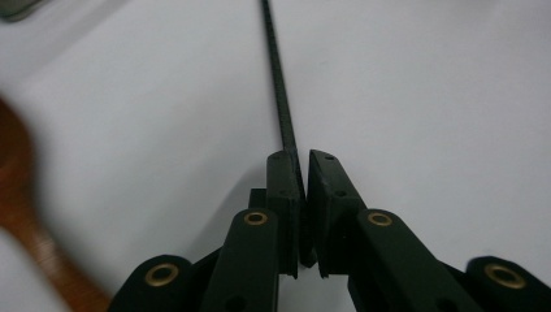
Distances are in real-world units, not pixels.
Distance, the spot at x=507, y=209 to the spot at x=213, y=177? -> 12.4 centimeters
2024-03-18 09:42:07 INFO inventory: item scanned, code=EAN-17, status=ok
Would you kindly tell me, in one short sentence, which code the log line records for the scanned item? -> The recorded code is EAN-17.
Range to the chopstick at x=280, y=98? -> 13.3 centimeters
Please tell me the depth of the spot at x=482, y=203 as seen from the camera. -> 11.9 centimeters
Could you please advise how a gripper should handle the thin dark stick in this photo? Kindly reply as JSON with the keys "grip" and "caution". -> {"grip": "Close the jaws gently and evenly on the stick's sides", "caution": "Avoid squeezing or bending it hard, as something this slender could snap or slip"}
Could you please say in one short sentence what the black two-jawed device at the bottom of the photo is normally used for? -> It is a gripper, normally used for grasping and holding objects.
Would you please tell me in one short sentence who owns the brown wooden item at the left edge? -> I'm sorry, but the photo can't show who owns it.
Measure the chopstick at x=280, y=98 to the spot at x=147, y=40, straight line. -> 7.5 centimeters
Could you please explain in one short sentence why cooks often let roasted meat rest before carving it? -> Resting helps the meat keep more of its juices when it is cut.
